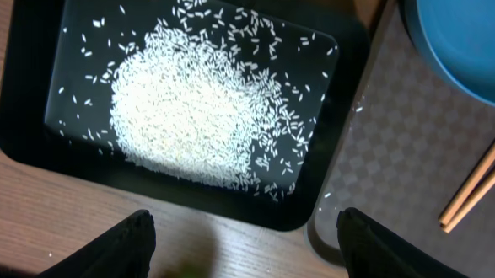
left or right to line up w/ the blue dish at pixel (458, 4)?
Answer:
Right.
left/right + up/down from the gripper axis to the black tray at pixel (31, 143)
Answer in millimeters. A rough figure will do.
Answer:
191 mm to the left, 49 mm down.
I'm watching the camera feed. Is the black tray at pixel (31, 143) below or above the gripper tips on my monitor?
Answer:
Above.
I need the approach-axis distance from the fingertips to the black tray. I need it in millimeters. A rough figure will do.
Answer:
141 mm.
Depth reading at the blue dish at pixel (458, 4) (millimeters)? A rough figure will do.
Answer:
245 mm.
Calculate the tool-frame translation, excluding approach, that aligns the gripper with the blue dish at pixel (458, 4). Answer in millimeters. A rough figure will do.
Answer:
194 mm to the right, 64 mm up.
